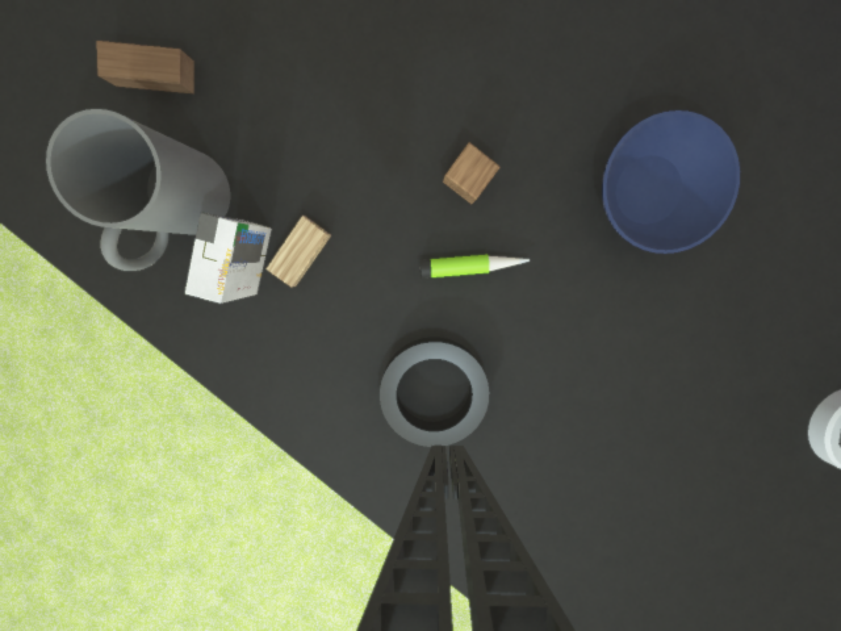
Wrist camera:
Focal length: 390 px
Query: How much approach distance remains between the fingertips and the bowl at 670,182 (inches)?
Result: Approximately 10.0in.
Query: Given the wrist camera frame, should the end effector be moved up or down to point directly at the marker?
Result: Up.
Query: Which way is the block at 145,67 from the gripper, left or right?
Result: Left.
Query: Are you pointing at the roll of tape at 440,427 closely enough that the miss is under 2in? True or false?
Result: False.
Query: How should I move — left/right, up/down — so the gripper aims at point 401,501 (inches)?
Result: Left 1.5in, down 7.6in.
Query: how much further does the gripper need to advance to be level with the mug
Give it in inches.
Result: Approximately 8.1in.
